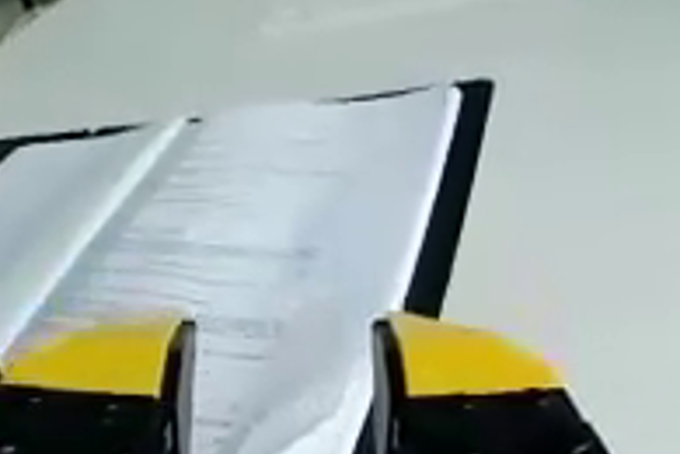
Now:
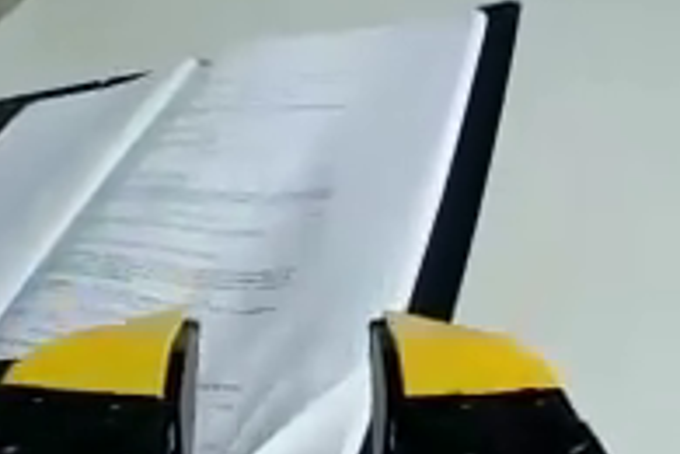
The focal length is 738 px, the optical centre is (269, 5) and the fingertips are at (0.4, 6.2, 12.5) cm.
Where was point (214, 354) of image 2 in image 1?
[207, 386]
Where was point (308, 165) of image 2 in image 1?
[295, 227]
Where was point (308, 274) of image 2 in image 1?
[296, 326]
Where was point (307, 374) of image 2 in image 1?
[296, 411]
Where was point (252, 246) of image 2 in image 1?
[243, 297]
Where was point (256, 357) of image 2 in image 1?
[246, 396]
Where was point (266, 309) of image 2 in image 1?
[256, 355]
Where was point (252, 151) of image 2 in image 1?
[242, 211]
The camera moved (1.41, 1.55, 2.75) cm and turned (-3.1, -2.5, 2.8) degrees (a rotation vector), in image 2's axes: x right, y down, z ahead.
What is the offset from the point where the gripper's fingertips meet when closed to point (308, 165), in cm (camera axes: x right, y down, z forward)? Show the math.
In image 1: (295, 227)
Lens distortion: small
Corrected for the turn = (295, 227) rotated by (3.1, 2.5, -2.8) degrees = (336, 182)
Parallax in x = 336 − 308 = 28 px
Pixels from centre = 336 − 269 = 67 px
Depth = (focal length × move right − pixels from centre × move ahead) / parallax = (738 × 1.41 − 67 × 2.75) / 28 = (1040.58 − 184.25) / 28 = 856.33 / 28 = 30.6 cm
Right of the camera ≈ 1.7 cm
Down from the camera ≈ 6.8 cm
From the fingertips = (right, down, depth) − fingertips = (1.7, 6.8, 30.6) − (0.4, 6.2, 12.5) = (1.3, 0.6, 18.1) cm
Between the fingers? no
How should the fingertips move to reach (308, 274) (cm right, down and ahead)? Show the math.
In image 1: (296, 326)
Lens distortion: significant, but it mostly cancels in the depth
Corrected for the turn = (296, 326) rotated by (3.1, 2.5, -2.8) degrees = (342, 278)
Parallax in x = 342 − 308 = 34 px
Pixels from centre = 342 − 269 = 73 px
Depth = (focal length × move right − pixels from centre × move ahead) / parallax = (738 × 1.41 − 73 × 2.75) / 34 = (1040.58 − 200.75) / 34 = 839.83 / 34 = 24.7 cm
Right of the camera ≈ 1.4 cm
Down from the camera ≈ 9.4 cm
From the fingertips = (right, down, depth) − fingertips = (1.4, 9.4, 24.7) − (0.4, 6.2, 12.5) = (1.0, 3.2, 12.2) cm
Between the fingers? no
